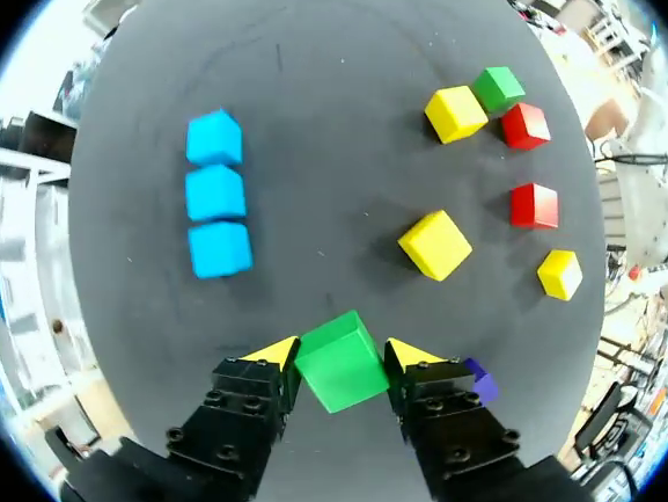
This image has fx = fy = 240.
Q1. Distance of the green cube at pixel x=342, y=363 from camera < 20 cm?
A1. Yes.

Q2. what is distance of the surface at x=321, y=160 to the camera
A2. ~16.3 cm.

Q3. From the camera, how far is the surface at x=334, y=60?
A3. ~15.8 cm.

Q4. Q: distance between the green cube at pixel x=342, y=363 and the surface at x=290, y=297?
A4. ~9.0 cm.

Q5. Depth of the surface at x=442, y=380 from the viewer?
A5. ~6.7 cm.

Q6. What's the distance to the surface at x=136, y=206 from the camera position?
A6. ~17.1 cm.

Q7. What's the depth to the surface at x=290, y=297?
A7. ~16.9 cm.

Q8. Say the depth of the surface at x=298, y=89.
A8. ~16.1 cm.

